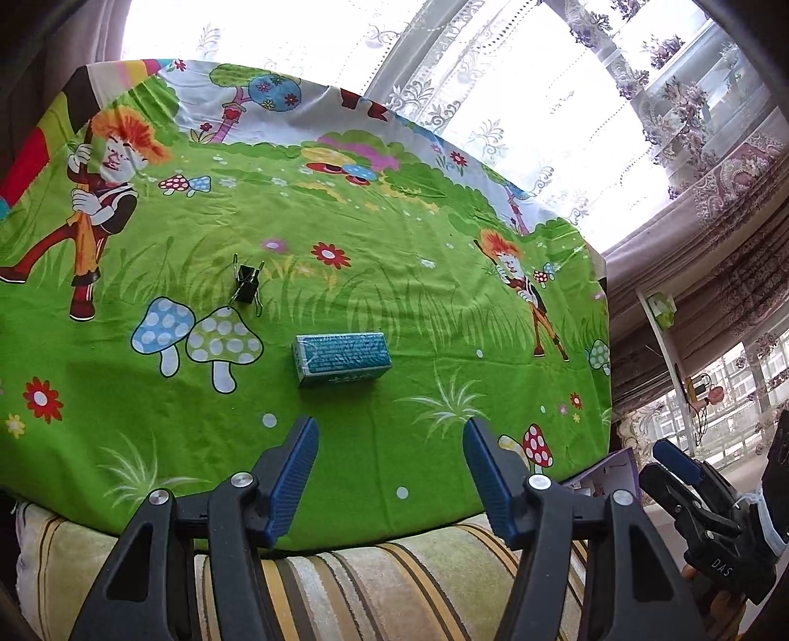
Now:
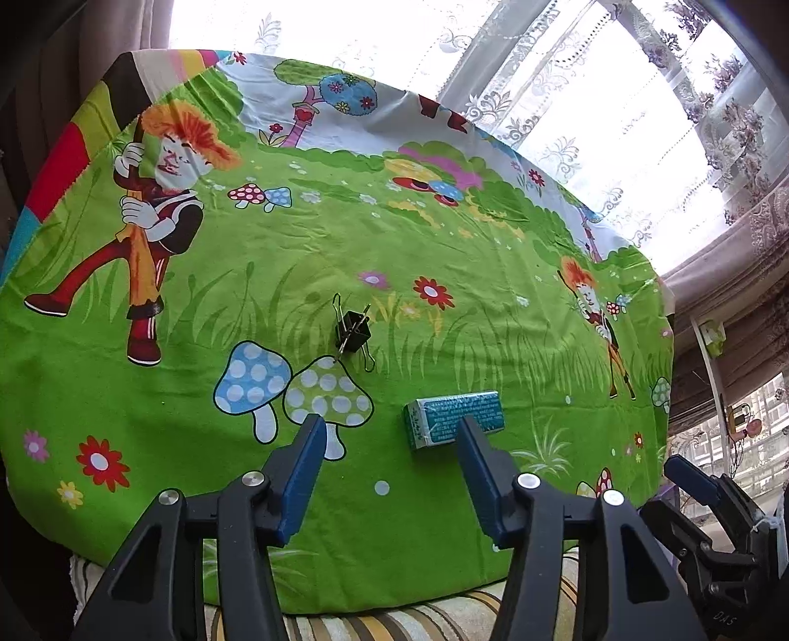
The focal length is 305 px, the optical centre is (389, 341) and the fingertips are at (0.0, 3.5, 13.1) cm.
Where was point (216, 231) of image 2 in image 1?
[145, 214]
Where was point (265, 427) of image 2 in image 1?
[169, 364]
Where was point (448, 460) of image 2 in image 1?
[337, 399]
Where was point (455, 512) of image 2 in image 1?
[347, 451]
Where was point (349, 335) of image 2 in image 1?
[241, 285]
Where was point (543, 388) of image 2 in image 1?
[449, 340]
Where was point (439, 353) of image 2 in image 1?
[331, 304]
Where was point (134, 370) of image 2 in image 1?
[74, 325]
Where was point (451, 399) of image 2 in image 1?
[332, 336]
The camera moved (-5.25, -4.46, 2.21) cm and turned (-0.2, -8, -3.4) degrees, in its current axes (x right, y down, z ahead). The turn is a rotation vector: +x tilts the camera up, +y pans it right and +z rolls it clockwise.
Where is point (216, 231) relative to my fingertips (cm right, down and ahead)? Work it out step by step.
In image 1: (145, 214)
Lens distortion: too large to triangulate
Depth ≈ 21.2 cm
Right of the camera ≈ -14.4 cm
Down from the camera ≈ -9.1 cm
Offset = (right, down, depth) − fingertips = (-14.4, -9.1, 21.2) − (0.0, 3.5, 13.1) = (-14.4, -12.6, 8.1) cm
Between the fingers? no
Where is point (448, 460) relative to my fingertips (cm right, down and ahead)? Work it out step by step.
In image 1: (337, 399)
Lens distortion: too large to triangulate
Depth ≈ 20.6 cm
Right of the camera ≈ 4.3 cm
Down from the camera ≈ 8.7 cm
Offset = (right, down, depth) − fingertips = (4.3, 8.7, 20.6) − (0.0, 3.5, 13.1) = (4.3, 5.2, 7.5) cm
Between the fingers? no
